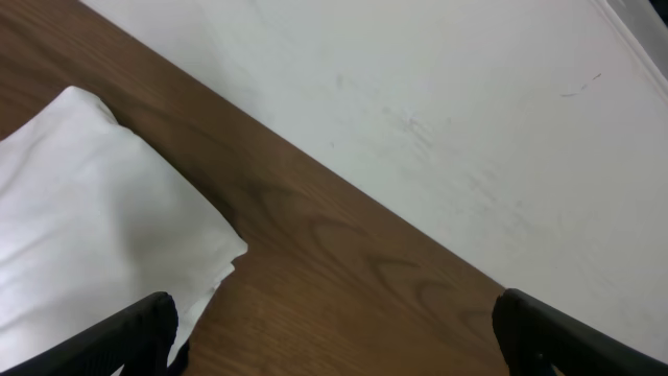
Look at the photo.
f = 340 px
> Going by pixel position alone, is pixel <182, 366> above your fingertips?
no
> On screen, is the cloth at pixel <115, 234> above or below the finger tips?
above
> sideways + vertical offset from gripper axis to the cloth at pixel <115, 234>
16.0 cm left, 6.5 cm down
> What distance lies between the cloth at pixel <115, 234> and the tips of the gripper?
21.8 cm
